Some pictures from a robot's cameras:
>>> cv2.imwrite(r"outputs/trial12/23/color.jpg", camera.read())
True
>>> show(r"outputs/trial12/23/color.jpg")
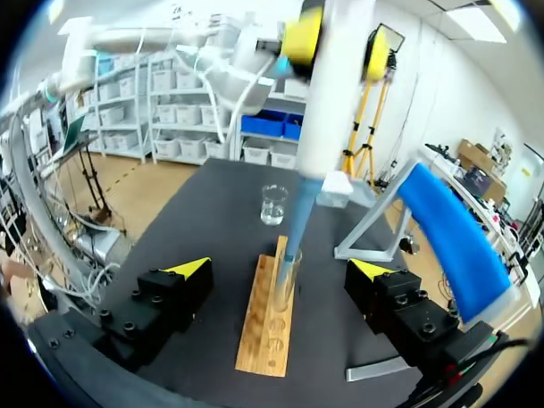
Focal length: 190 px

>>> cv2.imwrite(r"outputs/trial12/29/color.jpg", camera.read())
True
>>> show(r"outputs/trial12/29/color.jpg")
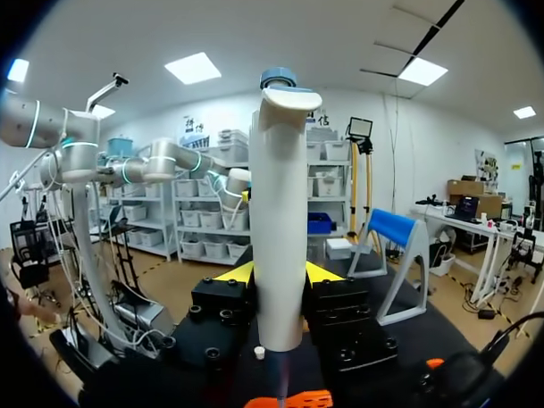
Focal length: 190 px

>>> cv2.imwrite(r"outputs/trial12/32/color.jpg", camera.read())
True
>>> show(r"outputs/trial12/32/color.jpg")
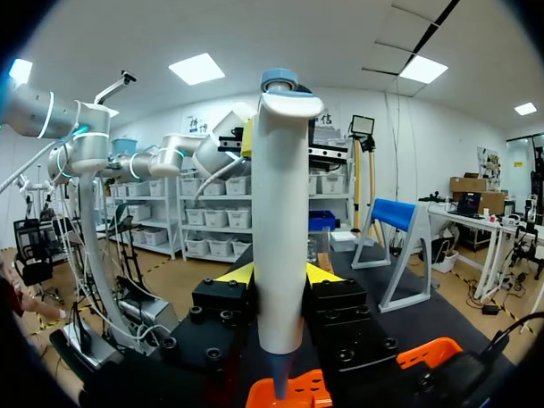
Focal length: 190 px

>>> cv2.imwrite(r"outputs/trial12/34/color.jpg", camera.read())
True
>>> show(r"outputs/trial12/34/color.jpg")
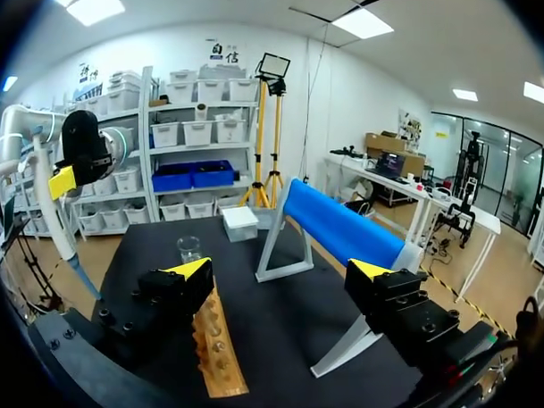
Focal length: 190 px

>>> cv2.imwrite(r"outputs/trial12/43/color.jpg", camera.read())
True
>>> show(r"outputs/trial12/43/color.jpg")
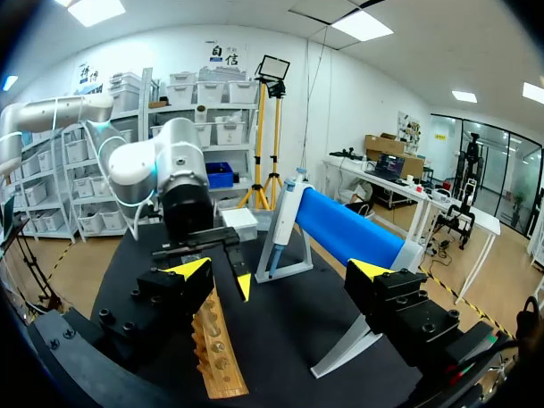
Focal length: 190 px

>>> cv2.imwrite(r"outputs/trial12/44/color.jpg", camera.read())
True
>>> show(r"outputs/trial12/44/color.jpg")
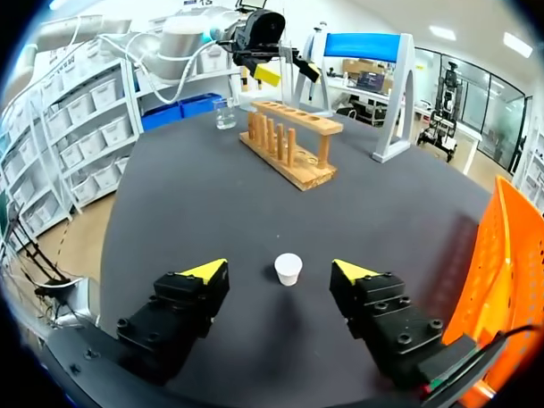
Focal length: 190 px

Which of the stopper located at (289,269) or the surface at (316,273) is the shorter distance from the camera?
stopper located at (289,269)
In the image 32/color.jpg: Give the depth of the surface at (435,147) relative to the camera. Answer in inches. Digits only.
87.4
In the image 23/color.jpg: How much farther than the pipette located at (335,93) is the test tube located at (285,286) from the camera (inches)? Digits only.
4.4
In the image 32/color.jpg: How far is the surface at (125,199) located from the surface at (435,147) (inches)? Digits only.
219.3
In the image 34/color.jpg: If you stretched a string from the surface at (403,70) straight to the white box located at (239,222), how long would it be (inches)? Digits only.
156.3
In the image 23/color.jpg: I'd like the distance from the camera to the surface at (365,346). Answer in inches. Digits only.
9.5
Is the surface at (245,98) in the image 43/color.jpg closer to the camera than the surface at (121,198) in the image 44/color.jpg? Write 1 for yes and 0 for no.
0
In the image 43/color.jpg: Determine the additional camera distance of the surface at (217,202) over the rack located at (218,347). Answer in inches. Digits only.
74.3
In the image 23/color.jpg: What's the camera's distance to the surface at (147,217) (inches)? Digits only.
56.2
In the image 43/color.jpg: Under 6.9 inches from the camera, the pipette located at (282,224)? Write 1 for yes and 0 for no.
0
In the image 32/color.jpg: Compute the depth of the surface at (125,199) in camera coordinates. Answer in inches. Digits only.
105.1
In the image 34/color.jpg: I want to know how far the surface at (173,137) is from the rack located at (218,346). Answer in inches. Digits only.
71.9
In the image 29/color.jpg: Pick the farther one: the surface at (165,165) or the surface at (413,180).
surface at (413,180)
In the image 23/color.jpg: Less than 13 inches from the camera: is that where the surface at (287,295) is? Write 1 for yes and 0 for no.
1
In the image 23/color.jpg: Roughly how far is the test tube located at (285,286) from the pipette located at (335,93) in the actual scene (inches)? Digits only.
7.1
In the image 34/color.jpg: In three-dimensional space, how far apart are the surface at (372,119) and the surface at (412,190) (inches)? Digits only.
86.9
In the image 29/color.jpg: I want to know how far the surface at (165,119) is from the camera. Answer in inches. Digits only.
113.4
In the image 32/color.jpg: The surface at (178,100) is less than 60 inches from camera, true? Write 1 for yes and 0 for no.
0
